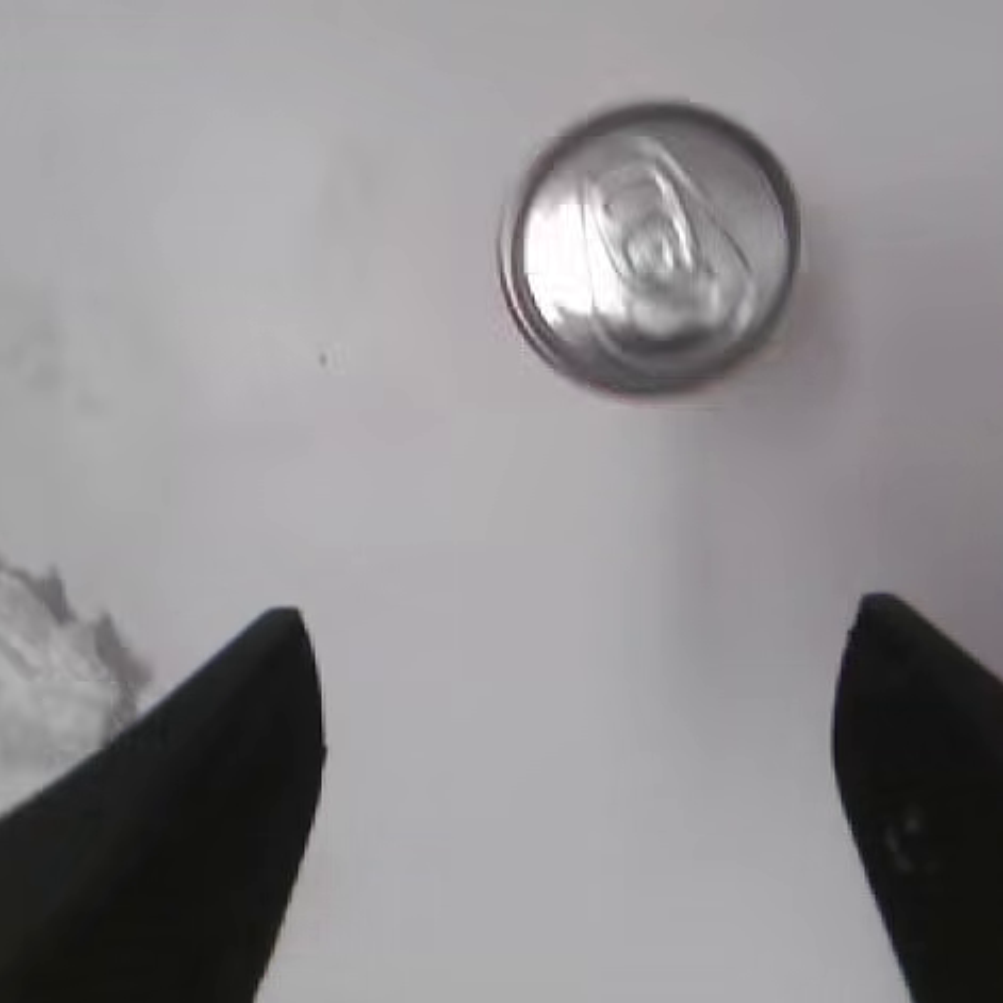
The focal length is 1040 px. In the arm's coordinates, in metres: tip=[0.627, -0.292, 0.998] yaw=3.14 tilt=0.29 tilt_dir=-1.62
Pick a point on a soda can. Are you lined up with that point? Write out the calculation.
Soda can: pixel (650, 243)
Going straight down, the gripper lands at: (559, 463)
Offset right in the picture: about 0.015 m
Offset up in the picture: about 0.056 m
Picture right, in the arm's axes = (cos(yaw), sin(yaw)) = (cos(3.14), sin(3.14)) = (-1.000, 0.002)
Picture up, in the arm's axes = (-sin(yaw), cos(yaw)) = (-0.002, -1.000)
Move = offset right * picture right + offset up * picture up = 0.015 * (-1.000, 0.002) + 0.056 * (-0.002, -1.000) = (-0.015, -0.056) m
New position = tip + move = (0.627, -0.292) + (-0.015, -0.056) = (0.612, -0.348) m
Length of the move = sqrt((-0.015)^2 + (-0.056)^2) = 0.058 m
Lined up (within 0.02 m)? 0.058 >= 0.02, so no
